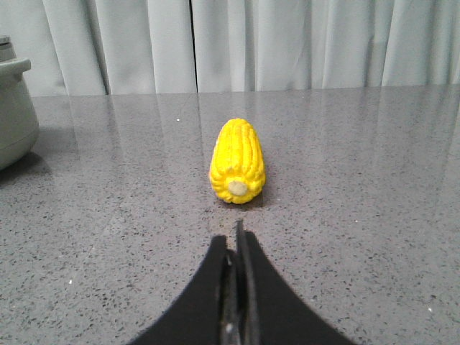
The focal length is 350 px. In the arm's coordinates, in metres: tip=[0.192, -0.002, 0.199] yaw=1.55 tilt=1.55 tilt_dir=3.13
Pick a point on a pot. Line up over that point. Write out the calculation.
Pot: at (14, 108)
Going straight down, the gripper lands: below the picture
Gap right in the picture ≈ -0.240 m
Gap up in the picture ≈ 0.286 m
Picture right, in the arm's axes = (cos(yaw), sin(yaw)) = (cos(1.55), sin(1.55)) = (0.021, 1.000)
Picture up, in the arm's axes = (-sin(yaw), cos(yaw)) = (-1.000, 0.021)
Move = gap right × picture right + gap up × picture up = -0.240 × (0.021, 1.000) + 0.286 × (-1.000, 0.021) = (-0.291, -0.234) m
New position = tip + move = (0.192, -0.002) + (-0.291, -0.234) = (-0.099, -0.236) m
Distance to move = √((-0.291)² + (-0.234)²) = 0.373 m
Lined up already (within 0.02 m)? 0.373 ≥ 0.02, so no
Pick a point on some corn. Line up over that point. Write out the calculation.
Corn: at (237, 162)
Going straight down, the gripper lands: below the picture
Gap right in the picture ≈ 0.000 m
Gap up in the picture ≈ 0.190 m
Picture right, in the arm's axes = (cos(yaw), sin(yaw)) = (cos(1.55), sin(1.55)) = (0.021, 1.000)
Picture up, in the arm's axes = (-sin(yaw), cos(yaw)) = (-1.000, 0.021)
Move = gap right × picture right + gap up × picture up = 0.000 × (0.021, 1.000) + 0.190 × (-1.000, 0.021) = (-0.190, 0.004) m
New position = tip + move = (0.192, -0.002) + (-0.190, 0.004) = (0.002, 0.002) m
Distance to move = √((-0.190)² + 0.004²) = 0.190 m
Lined up already (within 0.02 m)? 0.190 ≥ 0.02, so no
